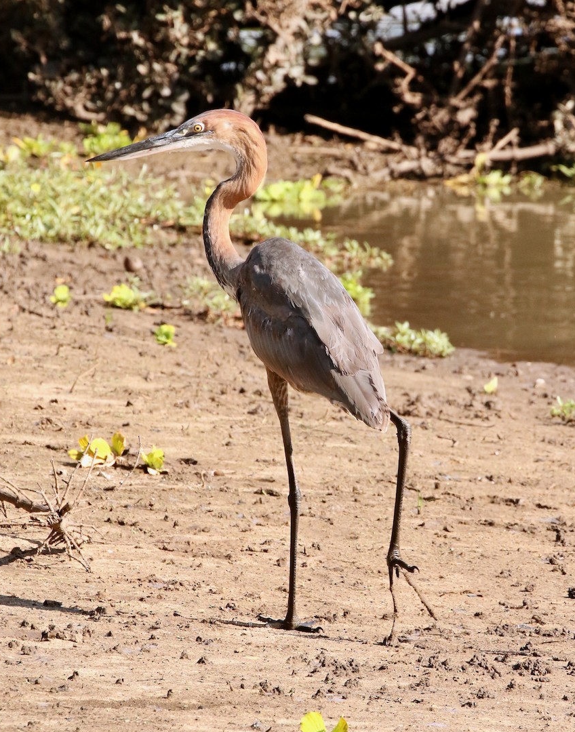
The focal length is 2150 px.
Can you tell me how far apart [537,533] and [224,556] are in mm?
1827

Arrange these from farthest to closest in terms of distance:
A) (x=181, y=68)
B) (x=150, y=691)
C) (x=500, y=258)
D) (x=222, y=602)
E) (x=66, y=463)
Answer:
(x=181, y=68) > (x=500, y=258) > (x=66, y=463) > (x=222, y=602) > (x=150, y=691)

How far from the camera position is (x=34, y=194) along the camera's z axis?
18.5 m

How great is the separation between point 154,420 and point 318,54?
1864 cm

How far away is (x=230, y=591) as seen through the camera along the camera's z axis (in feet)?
26.7

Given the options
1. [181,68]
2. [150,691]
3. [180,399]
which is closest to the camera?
[150,691]

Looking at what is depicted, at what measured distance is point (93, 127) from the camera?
2747cm

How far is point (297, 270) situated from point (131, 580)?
1.46 m

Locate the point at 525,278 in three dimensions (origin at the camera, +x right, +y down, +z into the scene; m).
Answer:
(2.15, -0.79, 19.40)

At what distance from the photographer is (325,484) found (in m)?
10.5

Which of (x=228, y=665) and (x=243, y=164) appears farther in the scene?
(x=243, y=164)

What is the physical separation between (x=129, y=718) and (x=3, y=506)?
97.4 inches

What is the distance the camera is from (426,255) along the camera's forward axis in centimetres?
2089

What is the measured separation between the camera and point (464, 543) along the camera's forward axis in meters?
9.49

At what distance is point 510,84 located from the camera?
2929cm

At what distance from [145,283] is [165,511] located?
7.29 meters

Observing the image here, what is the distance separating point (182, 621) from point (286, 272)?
1786 mm

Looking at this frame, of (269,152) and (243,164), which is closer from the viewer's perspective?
(243,164)

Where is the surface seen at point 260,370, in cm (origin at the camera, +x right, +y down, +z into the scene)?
(-17, 3, 1359)

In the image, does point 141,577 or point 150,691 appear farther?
point 141,577

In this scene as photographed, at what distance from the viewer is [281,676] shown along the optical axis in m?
6.61

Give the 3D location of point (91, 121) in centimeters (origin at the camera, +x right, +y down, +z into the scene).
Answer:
(-259, -324, 2845)

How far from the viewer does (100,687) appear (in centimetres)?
610
